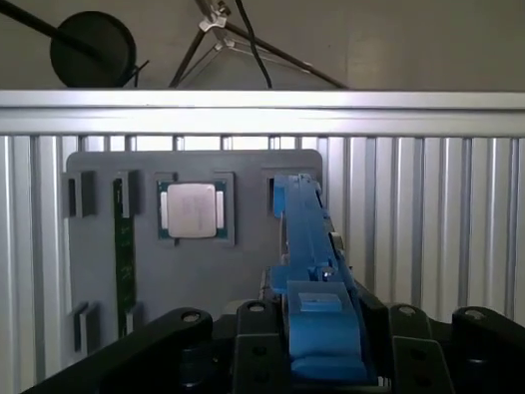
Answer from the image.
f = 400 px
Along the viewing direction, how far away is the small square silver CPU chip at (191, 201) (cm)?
31.2
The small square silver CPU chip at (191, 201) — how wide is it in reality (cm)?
3.8
